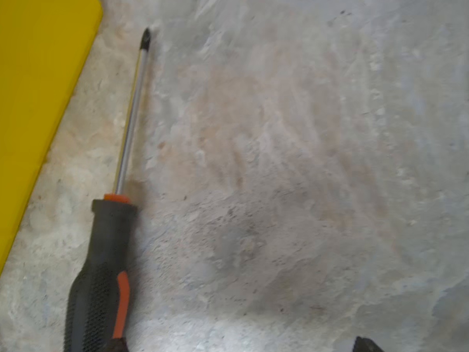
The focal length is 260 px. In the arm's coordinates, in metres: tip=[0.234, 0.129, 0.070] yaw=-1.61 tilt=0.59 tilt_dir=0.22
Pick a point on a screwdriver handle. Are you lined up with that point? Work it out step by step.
Screwdriver handle: at (101, 289)
Spot straight below the gripper: (257, 299)
Offset right in the picture ~ -0.080 m
Offset up in the picture ~ 0.009 m
Picture right, in the arm's axes = (cos(yaw), sin(yaw)) = (cos(-1.61), sin(-1.61)) = (-0.039, -0.999)
Picture up, in the arm's axes = (-sin(yaw), cos(yaw)) = (0.999, -0.039)
Move = offset right * picture right + offset up * picture up = -0.080 * (-0.039, -0.999) + 0.009 * (0.999, -0.039) = (0.012, 0.080) m
Target = tip + move = (0.234, 0.129) + (0.012, 0.080) = (0.246, 0.209) m
Length of the move = sqrt(0.012**2 + 0.080**2) = 0.081 m
Lined up (within 0.02 m)? 0.081 >= 0.02, so no
